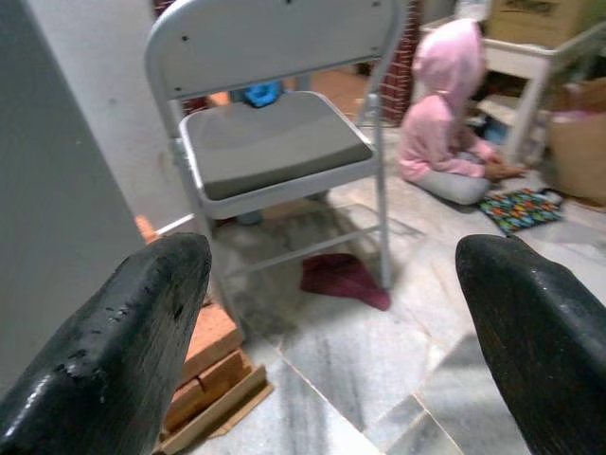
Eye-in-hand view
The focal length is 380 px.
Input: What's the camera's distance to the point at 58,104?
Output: 17.9 inches
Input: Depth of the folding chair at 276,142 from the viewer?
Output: 33.5 inches
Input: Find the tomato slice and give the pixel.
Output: no tomato slice in view
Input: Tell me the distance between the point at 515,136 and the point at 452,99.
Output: 15.2 inches
